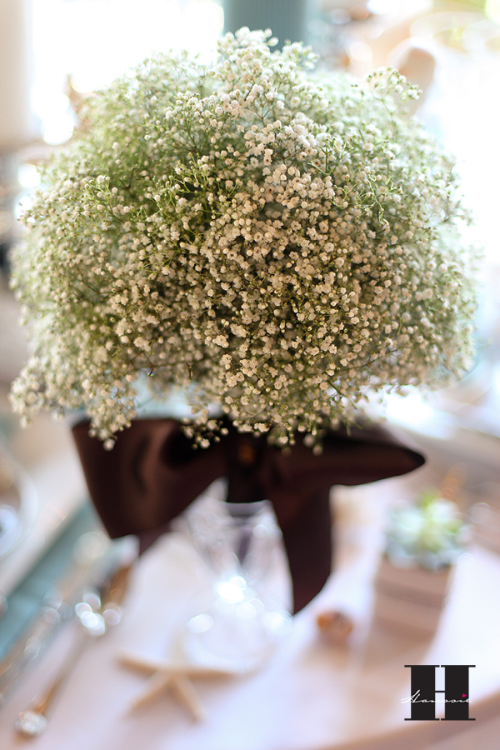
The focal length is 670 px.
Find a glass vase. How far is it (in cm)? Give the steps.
Location: (236, 585)
Opposite edges: (236, 503), (237, 670)
Apparent size = √((237 − 236)² + (670 − 503)²) = 167 px
Actual size ≈ 12.0 cm
Distance from the camera = focal length × actual size ÷ apparent size = 670 × 12.0 ÷ 167 = 48.1 cm
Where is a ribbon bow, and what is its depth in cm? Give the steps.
Location: (250, 473)
Opposite edges: (85, 476), (417, 466)
Apparent size = √((417 − 85)² + (476 − 466)²) = 332 px
Actual size ≈ 20.8 cm
Distance from the camera = focal length × actual size ÷ apparent size = 670 × 20.8 ÷ 332 = 42.0 cm
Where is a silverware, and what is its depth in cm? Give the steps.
Location: (79, 647)
Opposite edges: (24, 735), (129, 565)
Apparent size = √((129 − 24)² + (735 − 565)²) = 200 px
Actual size ≈ 13.6 cm
Distance from the camera = focal length × actual size ÷ apparent size = 670 × 13.6 ÷ 200 = 45.6 cm
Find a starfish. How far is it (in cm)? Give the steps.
Location: (172, 681)
Opposite edges: (121, 662), (237, 673)
Apparent size = √((237 − 121)² + (673 − 662)²) = 117 px
Actual size ≈ 7.4 cm
Distance from the camera = focal length × actual size ÷ apparent size = 670 × 7.4 ÷ 117 = 42.4 cm
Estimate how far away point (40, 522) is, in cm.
52.0
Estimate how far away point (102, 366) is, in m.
0.34
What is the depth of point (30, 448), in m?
0.61
